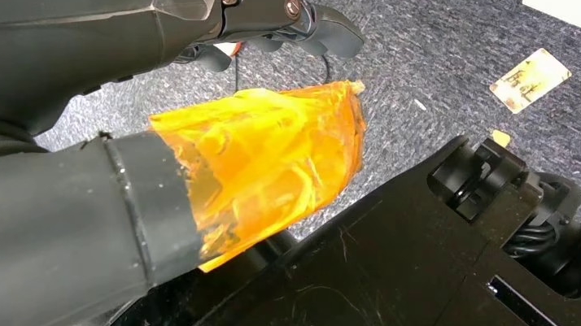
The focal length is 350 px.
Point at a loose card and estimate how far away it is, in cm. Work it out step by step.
Location: (530, 80)
Opposite edges: (518, 64), (541, 96)
Span in the image = √((541 - 518)² + (96 - 64)²) = 39 px
Physical span ≈ 5.2 cm
Depth = focal length · physical span / span in the image = 350 · 5.2 / 39 = 46.7 cm
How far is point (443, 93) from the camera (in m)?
0.531
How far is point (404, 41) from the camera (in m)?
0.566
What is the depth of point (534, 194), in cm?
14.7
